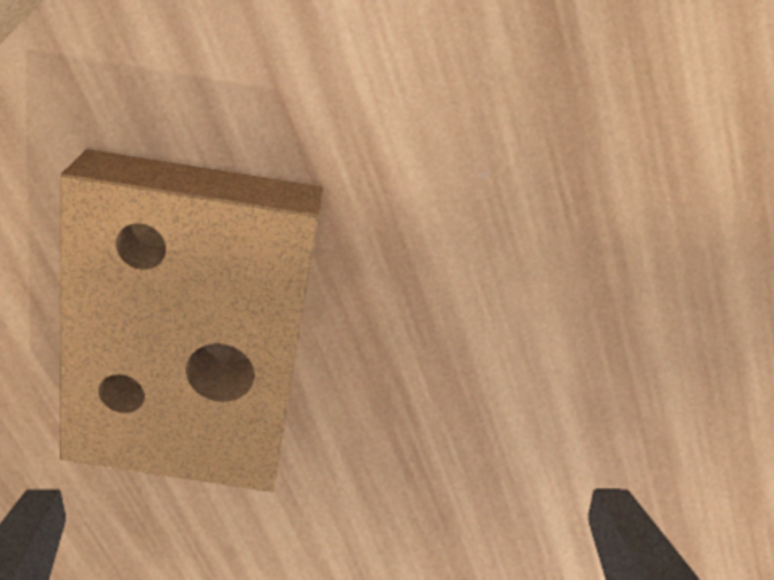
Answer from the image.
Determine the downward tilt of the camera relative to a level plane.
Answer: 63°
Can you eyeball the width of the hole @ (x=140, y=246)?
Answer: 0.011 meters
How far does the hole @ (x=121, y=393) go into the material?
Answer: 0.013 meters
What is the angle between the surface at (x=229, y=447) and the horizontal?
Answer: 0°
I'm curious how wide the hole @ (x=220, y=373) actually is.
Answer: 0.016 meters
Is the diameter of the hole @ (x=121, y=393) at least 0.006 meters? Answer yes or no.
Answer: yes
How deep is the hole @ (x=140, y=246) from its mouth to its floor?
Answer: 0.012 meters
